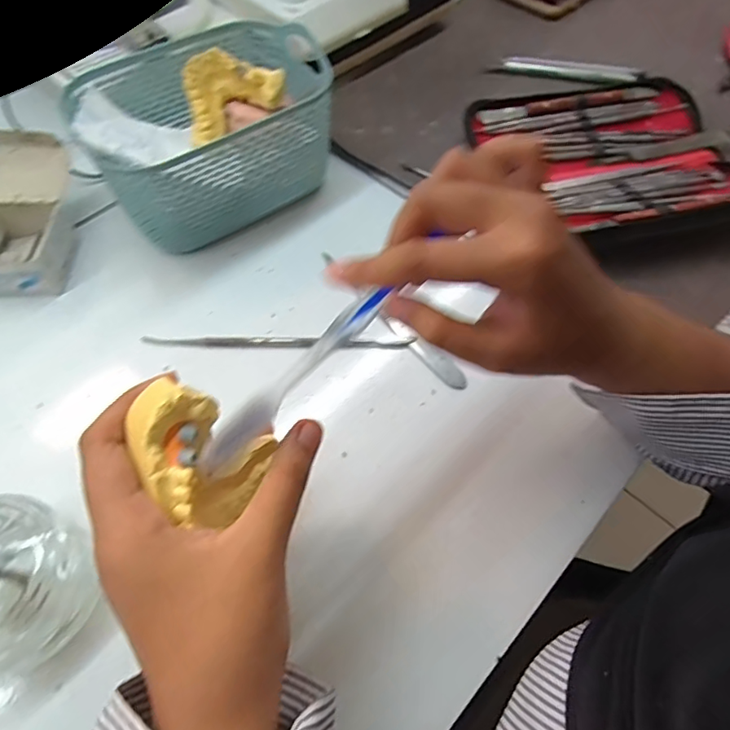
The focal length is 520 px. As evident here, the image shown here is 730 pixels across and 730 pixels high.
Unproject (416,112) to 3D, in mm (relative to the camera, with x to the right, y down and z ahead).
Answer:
(45, -221, 460)

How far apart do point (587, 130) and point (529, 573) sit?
0.351 metres

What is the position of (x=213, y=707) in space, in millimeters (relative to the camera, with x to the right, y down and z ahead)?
(-49, 111, 170)

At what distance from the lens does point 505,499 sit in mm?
299

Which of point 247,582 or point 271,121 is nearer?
point 247,582

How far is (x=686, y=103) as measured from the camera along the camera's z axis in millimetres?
439

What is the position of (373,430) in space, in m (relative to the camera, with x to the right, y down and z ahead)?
(0.005, 0.039, 0.312)

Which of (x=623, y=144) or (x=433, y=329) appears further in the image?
(x=623, y=144)

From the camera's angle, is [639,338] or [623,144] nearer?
[639,338]

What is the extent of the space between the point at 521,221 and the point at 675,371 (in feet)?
0.358

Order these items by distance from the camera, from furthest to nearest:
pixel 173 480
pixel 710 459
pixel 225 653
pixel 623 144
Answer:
pixel 623 144 > pixel 710 459 > pixel 173 480 > pixel 225 653

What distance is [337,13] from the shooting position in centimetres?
42.7

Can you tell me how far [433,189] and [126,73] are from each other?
36.4 centimetres

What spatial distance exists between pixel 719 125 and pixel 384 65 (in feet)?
0.955

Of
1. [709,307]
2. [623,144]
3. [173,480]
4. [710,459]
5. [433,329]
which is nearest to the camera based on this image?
[173,480]

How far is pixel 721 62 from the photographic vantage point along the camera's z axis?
495 mm

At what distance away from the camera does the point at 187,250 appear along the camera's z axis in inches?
14.96

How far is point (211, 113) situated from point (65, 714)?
361 mm

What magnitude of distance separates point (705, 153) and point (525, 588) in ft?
1.239

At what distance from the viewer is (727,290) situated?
0.377m

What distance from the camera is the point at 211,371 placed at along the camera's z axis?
0.330 m

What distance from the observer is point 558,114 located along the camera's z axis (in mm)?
427

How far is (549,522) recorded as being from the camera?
0.290 metres
